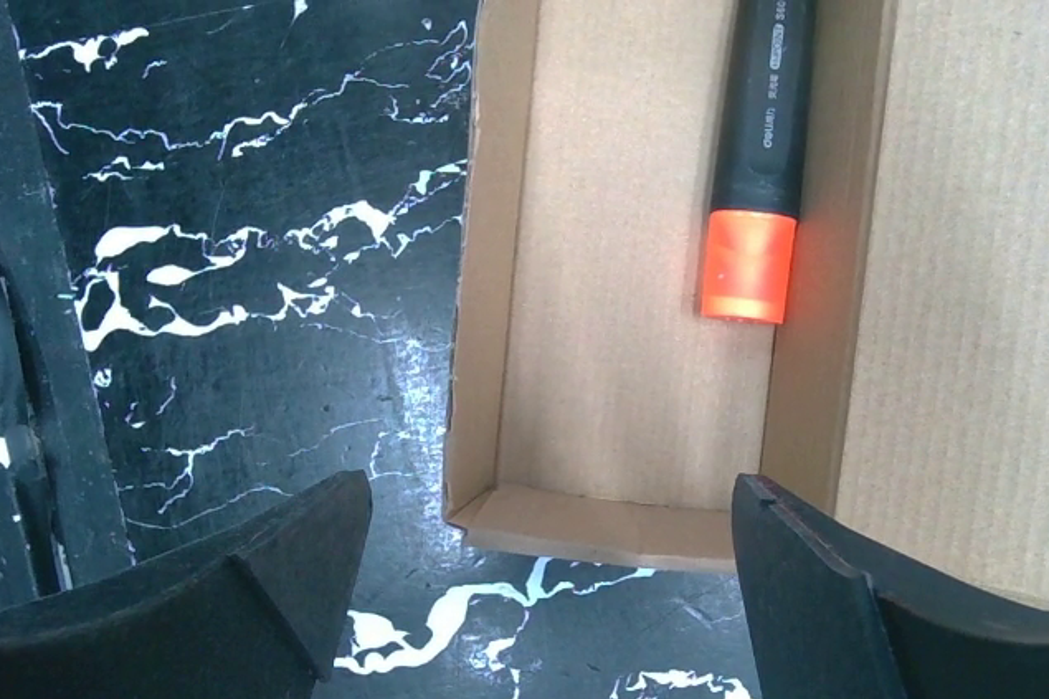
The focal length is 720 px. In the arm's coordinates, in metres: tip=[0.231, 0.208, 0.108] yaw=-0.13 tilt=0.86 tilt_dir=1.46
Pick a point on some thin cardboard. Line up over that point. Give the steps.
Thin cardboard: at (1036, 430)
Spot straight below the gripper: (561, 453)
Gap right in the image ≈ 0.115 m
Gap up in the image ≈ 0.011 m
Image right, in the arm's axes = (cos(yaw), sin(yaw)) = (cos(-0.13), sin(-0.13)) = (0.992, -0.130)
Image up, in the arm's axes = (-sin(yaw), cos(yaw)) = (0.130, 0.992)
Move = gap right · image right + gap up · image up = 0.115 · (0.992, -0.130) + 0.011 · (0.130, 0.992) = (0.116, -0.004) m
New position = tip + move = (0.231, 0.208) + (0.116, -0.004) = (0.347, 0.204) m
Distance to move = √(0.116² + (-0.004)²) = 0.116 m
Already lined up (within 0.02 m)? 0.116 ≥ 0.02, so no
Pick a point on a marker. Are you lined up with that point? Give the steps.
Marker: at (759, 166)
Spot straight below the gripper: (561, 453)
Gap right in the image ≈ 0.061 m
Gap up in the image ≈ 0.089 m
Image right, in the arm's axes = (cos(yaw), sin(yaw)) = (cos(-0.13), sin(-0.13)) = (0.992, -0.130)
Image up, in the arm's axes = (-sin(yaw), cos(yaw)) = (0.130, 0.992)
Move = gap right · image right + gap up · image up = 0.061 · (0.992, -0.130) + 0.089 · (0.130, 0.992) = (0.072, 0.080) m
New position = tip + move = (0.231, 0.208) + (0.072, 0.080) = (0.303, 0.288) m
Distance to move = √(0.072² + 0.080²) = 0.108 m
Lined up (within 0.02 m)? 0.108 ≥ 0.02, so no
